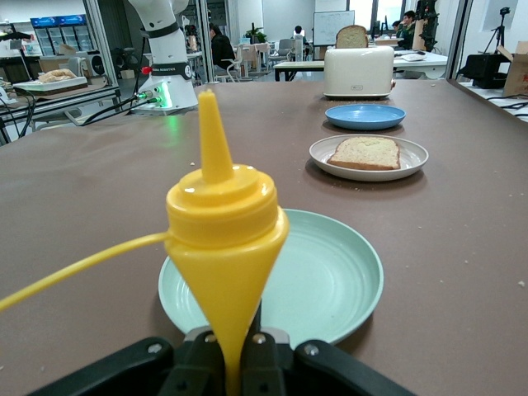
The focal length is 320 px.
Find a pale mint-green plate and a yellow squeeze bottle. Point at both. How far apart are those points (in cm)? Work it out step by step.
Pale mint-green plate: at (323, 289), depth ~ 28.8 cm
Yellow squeeze bottle: at (228, 223), depth ~ 9.0 cm
Offset across the image ~ 9.7 cm
Depth offset = 28.8 - 9.0 = 19.8 cm
Total distance = sqrt(offset across the image**2 + depth offset**2) = sqrt(9.7**2 + 19.8**2) = 22.0 cm
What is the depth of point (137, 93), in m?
1.04
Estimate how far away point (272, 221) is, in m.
0.10
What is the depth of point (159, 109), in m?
1.03
